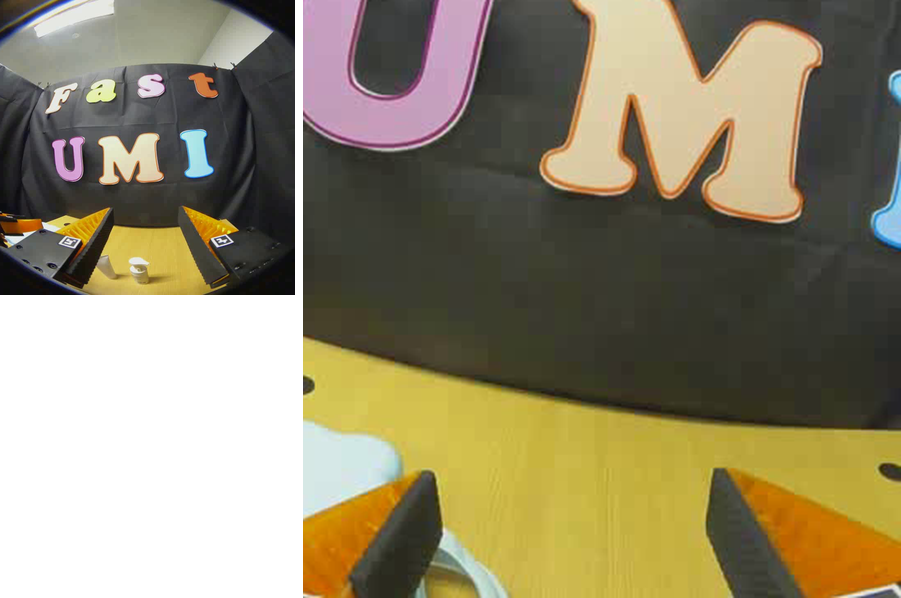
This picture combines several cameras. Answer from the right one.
(1) Could you estimate how far the wooden table near (x=581, y=440) is from the camera? Use a full sentence.
Solution: The distance from the camera to the wooden table near (x=581, y=440) comes out to 23.6 inches.
(2) Guess how far point (x=430, y=262) is from the lens. Use a full sentence.
Solution: Relative to the camera, point (x=430, y=262) sits at a depth of 23.5 inches.
(3) Check which of point (x=323, y=324) and point (x=390, y=426) is farther from the camera. Use a full sentence.
Solution: Checking point (x=323, y=324) against point (x=390, y=426), the farther from the camera turns out to be point (x=323, y=324).
(4) Please estimate how far the wooden table near (x=581, y=440) lies from point (x=430, y=262). Use a full sentence.
Solution: Taking depth into account, the wooden table near (x=581, y=440) and point (x=430, y=262) are 11.6 inches apart.
